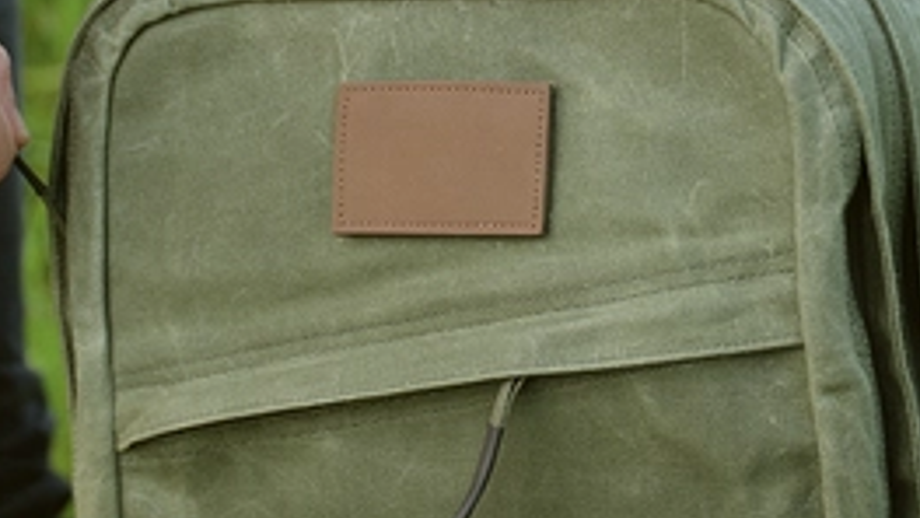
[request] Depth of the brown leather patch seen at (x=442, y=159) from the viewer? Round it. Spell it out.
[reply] five feet
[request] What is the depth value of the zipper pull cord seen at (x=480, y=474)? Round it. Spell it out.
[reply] four feet
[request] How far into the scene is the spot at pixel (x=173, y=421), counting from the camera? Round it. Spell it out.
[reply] five feet
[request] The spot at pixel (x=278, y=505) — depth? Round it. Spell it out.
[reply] five feet
